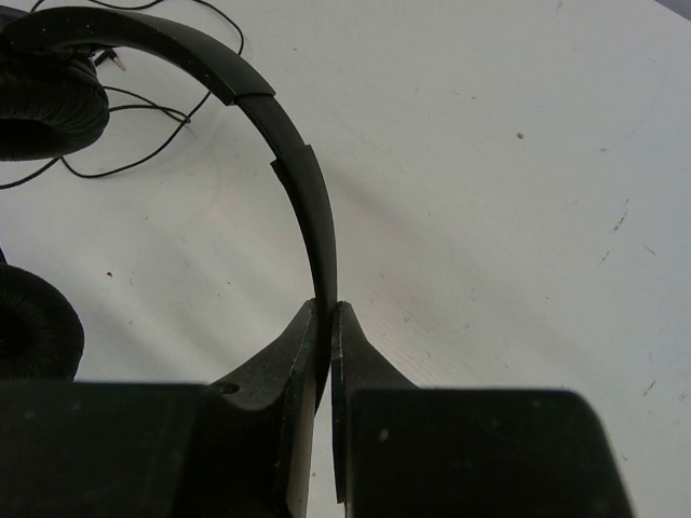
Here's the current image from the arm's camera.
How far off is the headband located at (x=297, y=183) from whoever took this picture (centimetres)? Its depth is about 11.4 cm.
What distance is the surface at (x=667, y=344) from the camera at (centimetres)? About 32.4 cm.
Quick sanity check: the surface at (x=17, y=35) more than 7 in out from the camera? No.
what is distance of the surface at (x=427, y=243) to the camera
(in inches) Its depth is about 13.8 in.
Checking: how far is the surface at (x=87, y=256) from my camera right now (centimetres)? Close to 35.2 cm.
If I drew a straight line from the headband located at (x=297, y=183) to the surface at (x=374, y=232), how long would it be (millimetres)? I get 243 mm.
